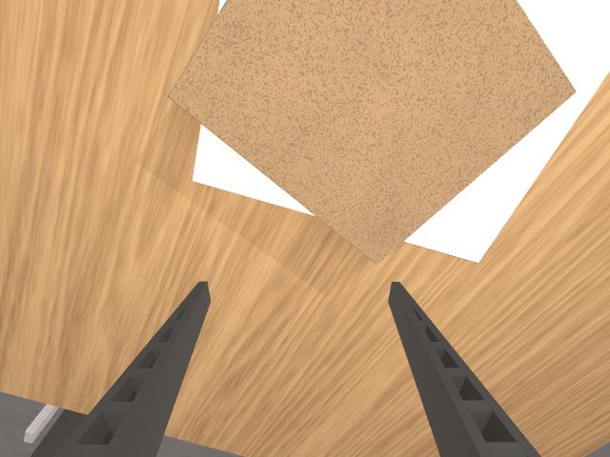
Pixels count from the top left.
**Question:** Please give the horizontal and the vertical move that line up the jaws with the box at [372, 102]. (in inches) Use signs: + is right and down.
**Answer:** [2.1, -2.8]

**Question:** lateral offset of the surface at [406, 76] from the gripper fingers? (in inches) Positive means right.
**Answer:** 3.0

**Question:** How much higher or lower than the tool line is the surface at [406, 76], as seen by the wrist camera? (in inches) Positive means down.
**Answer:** -3.5

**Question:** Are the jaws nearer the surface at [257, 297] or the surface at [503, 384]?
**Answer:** surface at [257, 297]

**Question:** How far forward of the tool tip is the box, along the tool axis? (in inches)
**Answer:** 5.0

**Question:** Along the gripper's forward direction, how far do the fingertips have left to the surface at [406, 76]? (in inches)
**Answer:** 5.1

